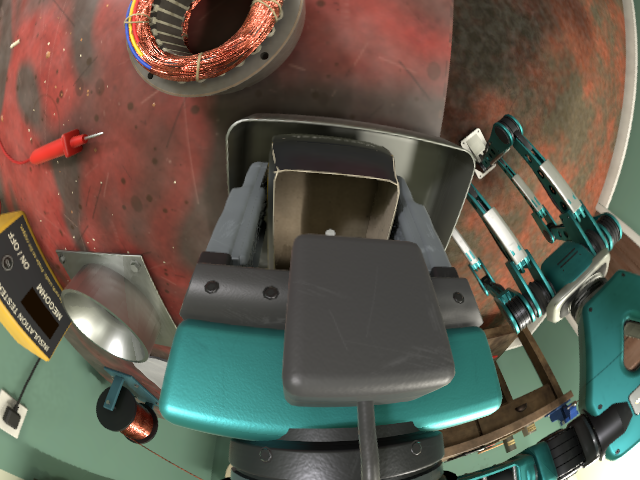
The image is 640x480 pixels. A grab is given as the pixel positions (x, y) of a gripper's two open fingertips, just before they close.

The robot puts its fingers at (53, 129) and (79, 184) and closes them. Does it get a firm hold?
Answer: No

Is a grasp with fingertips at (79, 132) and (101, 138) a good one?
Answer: No

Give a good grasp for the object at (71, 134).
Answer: [[84, 119], [95, 151]]

